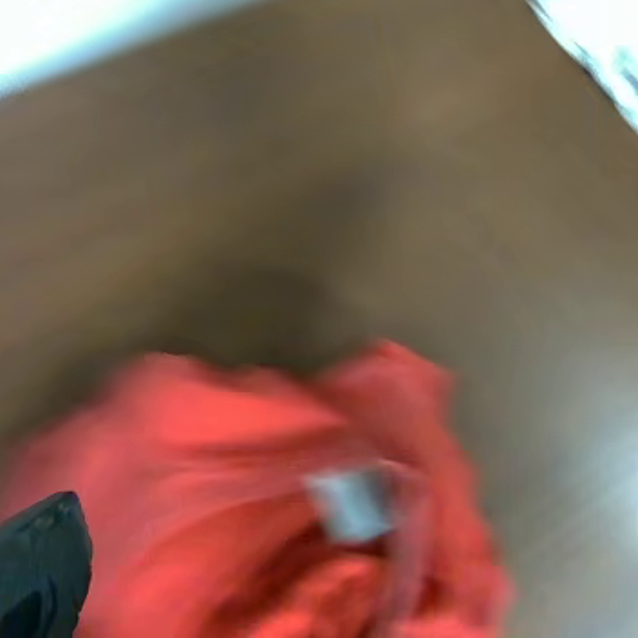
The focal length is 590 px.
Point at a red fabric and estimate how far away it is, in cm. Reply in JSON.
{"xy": [185, 458], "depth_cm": 26.5}
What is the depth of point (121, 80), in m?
0.377
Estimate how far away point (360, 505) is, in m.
0.273
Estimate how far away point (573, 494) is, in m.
0.359
